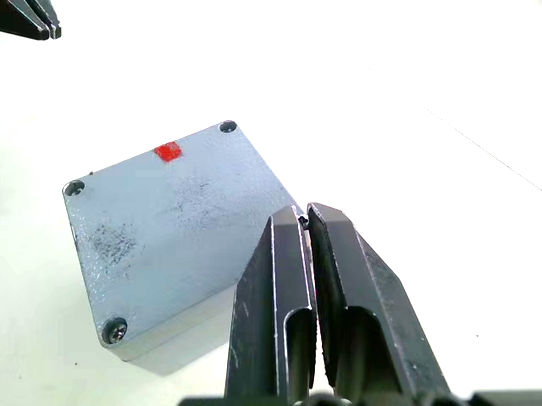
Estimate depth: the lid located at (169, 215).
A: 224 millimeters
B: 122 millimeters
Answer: B
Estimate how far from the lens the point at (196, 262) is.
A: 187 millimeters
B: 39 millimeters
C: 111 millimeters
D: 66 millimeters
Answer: C
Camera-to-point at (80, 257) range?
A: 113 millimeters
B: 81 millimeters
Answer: A
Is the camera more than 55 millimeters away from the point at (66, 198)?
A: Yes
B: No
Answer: A
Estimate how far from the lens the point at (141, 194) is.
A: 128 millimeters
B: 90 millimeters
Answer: A
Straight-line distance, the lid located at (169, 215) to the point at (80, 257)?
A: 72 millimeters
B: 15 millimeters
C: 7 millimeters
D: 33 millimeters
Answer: D
